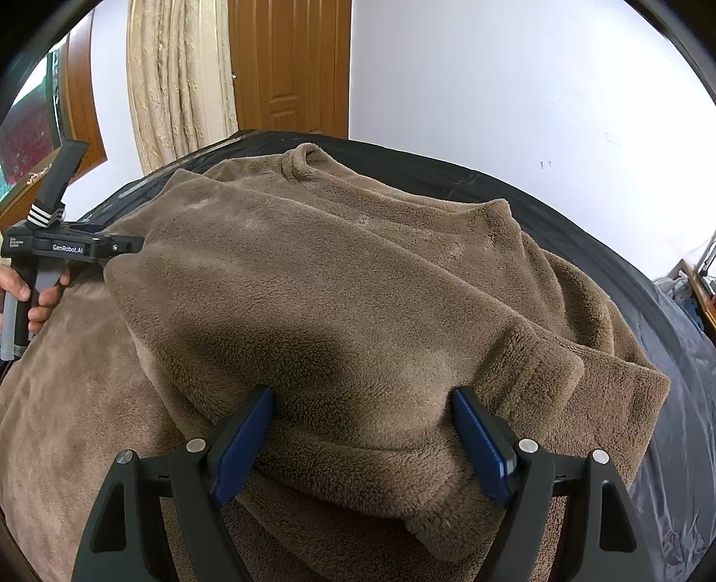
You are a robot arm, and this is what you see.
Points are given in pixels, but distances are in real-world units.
distance the point at (284, 501) to the point at (401, 299) = 10.1 centimeters
the point at (401, 299) z distance from camera = 12.7 centimeters
front-most of the point at (368, 476), the point at (140, 370) = the point at (368, 476)
larger camera distance the point at (441, 220) or the point at (284, 501) = the point at (441, 220)
Euclidean distance the point at (368, 476) to the point at (441, 220) = 18.2 centimeters
estimated 3D distance, the point at (138, 320) to the point at (140, 370) = 3.4 centimeters
estimated depth of the point at (138, 320) = 11.3 centimeters
depth at the point at (243, 228) = 16.0 centimeters
